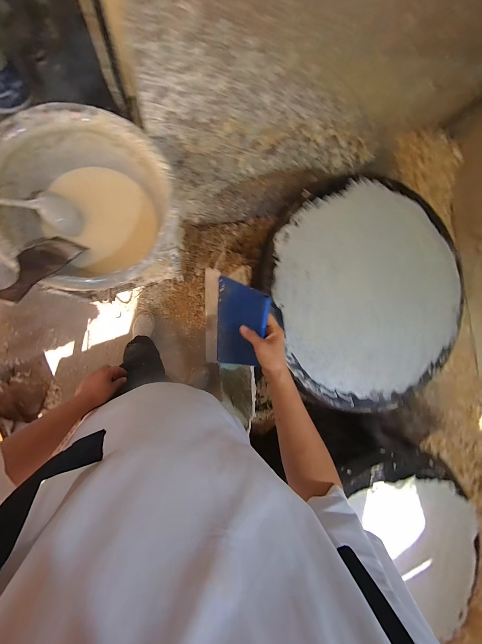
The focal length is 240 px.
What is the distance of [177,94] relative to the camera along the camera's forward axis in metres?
0.48

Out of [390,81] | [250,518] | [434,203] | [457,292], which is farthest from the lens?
[434,203]

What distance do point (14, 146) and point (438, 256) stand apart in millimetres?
1064

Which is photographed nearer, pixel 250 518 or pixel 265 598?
pixel 265 598

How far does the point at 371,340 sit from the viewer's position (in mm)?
623

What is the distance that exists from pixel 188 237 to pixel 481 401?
4.346 ft

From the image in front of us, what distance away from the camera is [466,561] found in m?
0.66

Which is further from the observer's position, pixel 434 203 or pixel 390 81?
pixel 434 203

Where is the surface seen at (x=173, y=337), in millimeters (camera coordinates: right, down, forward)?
(-357, 82, 1256)

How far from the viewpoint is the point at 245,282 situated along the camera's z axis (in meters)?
0.70

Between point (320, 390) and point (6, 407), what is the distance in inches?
50.55

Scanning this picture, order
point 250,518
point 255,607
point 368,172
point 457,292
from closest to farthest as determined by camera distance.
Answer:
point 255,607 < point 250,518 < point 457,292 < point 368,172

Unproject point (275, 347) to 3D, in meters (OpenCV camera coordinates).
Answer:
(0.061, 0.045, 0.416)

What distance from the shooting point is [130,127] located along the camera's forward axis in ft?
1.88

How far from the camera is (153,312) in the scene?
1195mm

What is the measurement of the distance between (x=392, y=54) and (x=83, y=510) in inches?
34.30

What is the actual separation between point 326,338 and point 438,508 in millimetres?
577

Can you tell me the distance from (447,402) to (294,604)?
0.98m

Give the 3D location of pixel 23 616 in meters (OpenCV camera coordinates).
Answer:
(-0.102, 0.137, 0.111)

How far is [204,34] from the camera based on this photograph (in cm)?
39.2

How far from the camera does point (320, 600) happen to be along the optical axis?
176 mm

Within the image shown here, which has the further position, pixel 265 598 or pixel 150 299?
pixel 150 299

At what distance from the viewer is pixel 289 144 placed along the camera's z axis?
707mm
